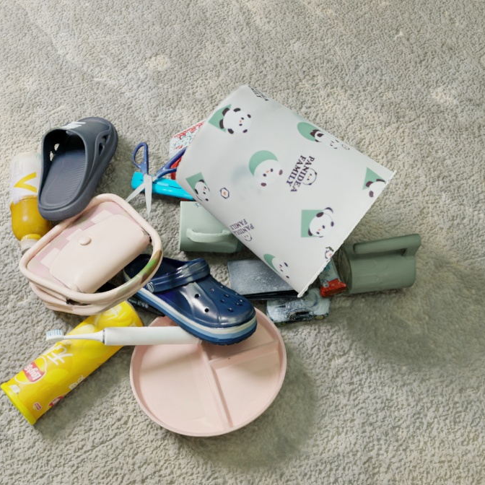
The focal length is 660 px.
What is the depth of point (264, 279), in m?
1.05
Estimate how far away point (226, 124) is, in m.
1.12
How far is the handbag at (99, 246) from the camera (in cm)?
98.2
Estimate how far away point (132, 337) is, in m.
0.93
